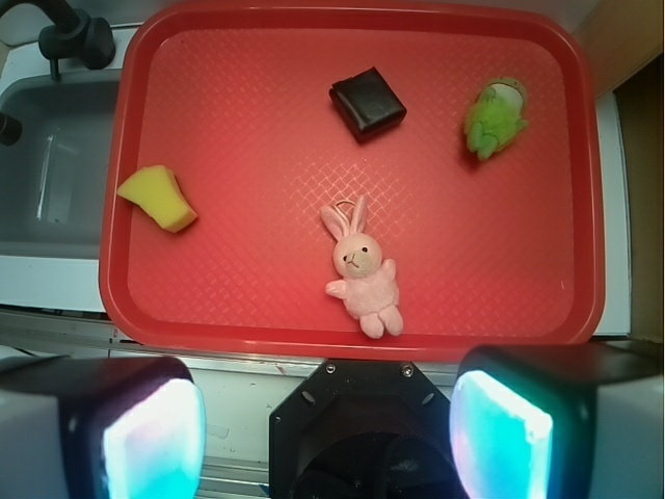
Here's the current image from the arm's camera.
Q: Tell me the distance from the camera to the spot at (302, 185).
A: 29.8 centimeters
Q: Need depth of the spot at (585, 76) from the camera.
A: 27.9 centimeters
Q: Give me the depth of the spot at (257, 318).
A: 29.2 centimeters
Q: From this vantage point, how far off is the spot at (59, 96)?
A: 33.4 centimeters
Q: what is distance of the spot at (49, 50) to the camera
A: 30.4 centimeters
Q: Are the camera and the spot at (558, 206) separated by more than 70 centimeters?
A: No
